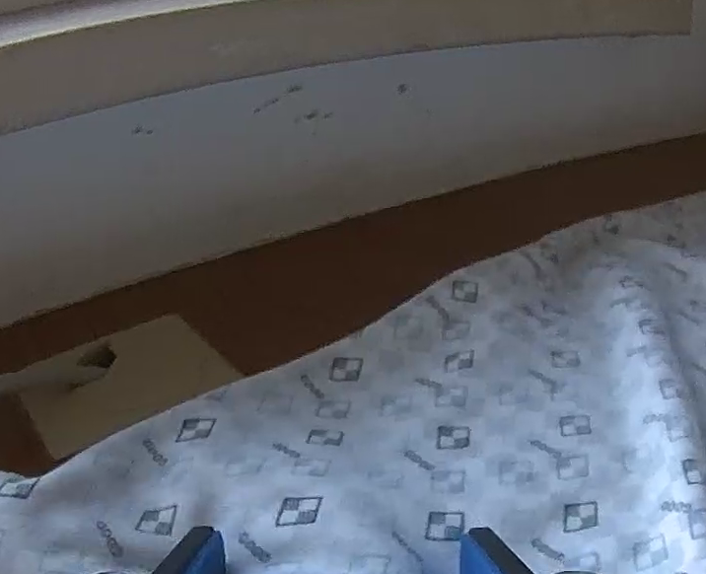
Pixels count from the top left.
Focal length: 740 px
<question>Which is the closer of the two, point (x=668, y=334) or point (x=287, y=148)?</question>
<answer>Point (x=668, y=334)</answer>
<question>Determine whether point (x=165, y=39) or point (x=0, y=547) is closer to the camera.</question>
<answer>Point (x=0, y=547)</answer>
<question>Not the pixel distance, the real one: how far is point (x=668, y=334) from point (x=319, y=108)?</question>
<answer>178 millimetres</answer>
<question>How much distance lies between point (x=459, y=158) and point (x=165, y=39), point to point?</question>
<answer>192 millimetres</answer>
<question>Farther one, point (x=459, y=158) or point (x=319, y=108)?</question>
<answer>Point (x=459, y=158)</answer>
<question>What's the depth of point (x=512, y=376) in this frame?</question>
<answer>214 millimetres</answer>
